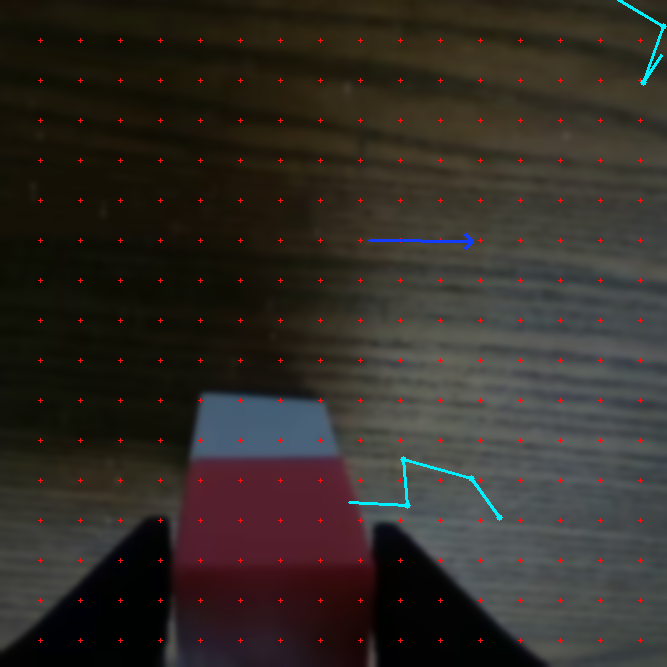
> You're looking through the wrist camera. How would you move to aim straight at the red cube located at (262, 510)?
Left 0.0 centimeters; up 1.2 centimeters
